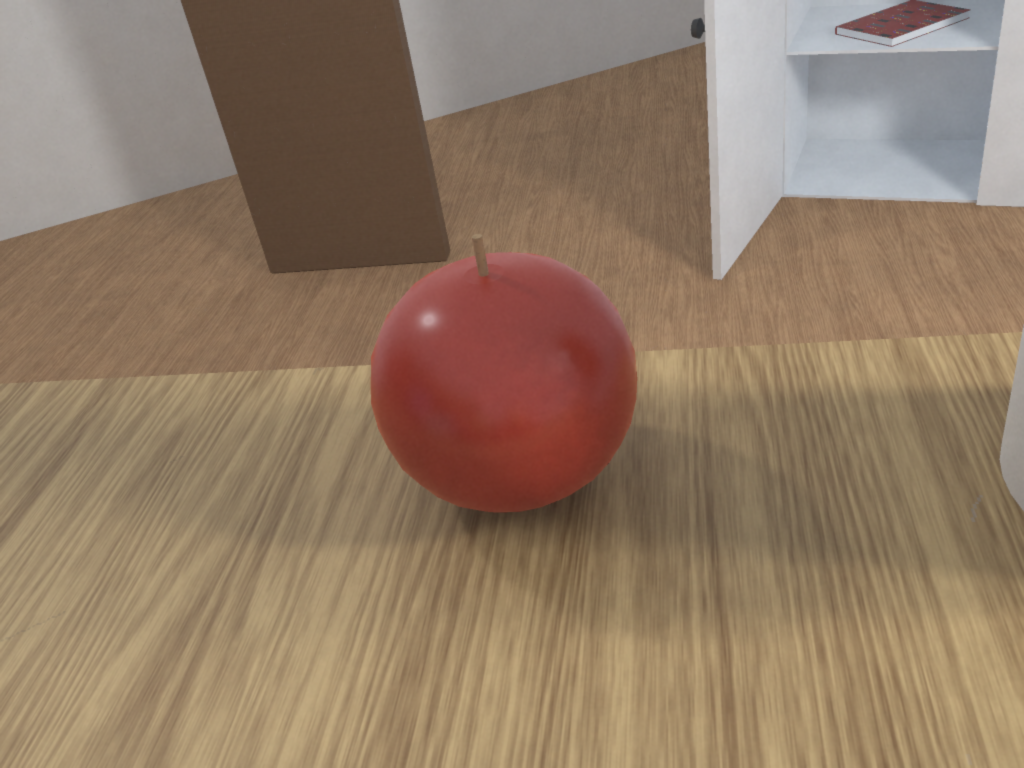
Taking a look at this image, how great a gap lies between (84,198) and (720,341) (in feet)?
4.992

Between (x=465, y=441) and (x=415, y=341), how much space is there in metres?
0.027

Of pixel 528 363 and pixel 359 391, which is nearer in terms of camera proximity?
pixel 528 363

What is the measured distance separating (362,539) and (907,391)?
0.520ft

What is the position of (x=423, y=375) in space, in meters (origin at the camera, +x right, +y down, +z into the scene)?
(-0.020, -0.002, 0.221)

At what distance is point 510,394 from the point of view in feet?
0.708

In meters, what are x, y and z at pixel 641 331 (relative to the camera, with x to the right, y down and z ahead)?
(0.195, -0.079, 1.442)

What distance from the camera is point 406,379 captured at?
8.81 inches

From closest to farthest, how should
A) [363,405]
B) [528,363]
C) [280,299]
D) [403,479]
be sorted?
[528,363]
[403,479]
[363,405]
[280,299]

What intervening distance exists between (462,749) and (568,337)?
0.092 m

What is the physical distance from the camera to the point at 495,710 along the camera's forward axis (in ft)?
0.673

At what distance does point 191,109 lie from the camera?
2.149 metres

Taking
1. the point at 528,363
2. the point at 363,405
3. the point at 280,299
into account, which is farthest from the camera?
the point at 280,299

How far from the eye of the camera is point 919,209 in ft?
5.331

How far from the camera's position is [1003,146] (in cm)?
153.3

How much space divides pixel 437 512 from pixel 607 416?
6.0cm

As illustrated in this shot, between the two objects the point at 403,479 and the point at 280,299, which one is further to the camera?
the point at 280,299

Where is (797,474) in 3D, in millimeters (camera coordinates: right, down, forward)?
(75, 24, 251)

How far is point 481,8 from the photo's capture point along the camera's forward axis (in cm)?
228.6

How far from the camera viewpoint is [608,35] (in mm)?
2443

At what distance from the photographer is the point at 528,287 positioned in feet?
0.742

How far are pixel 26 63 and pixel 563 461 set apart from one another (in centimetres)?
214.3
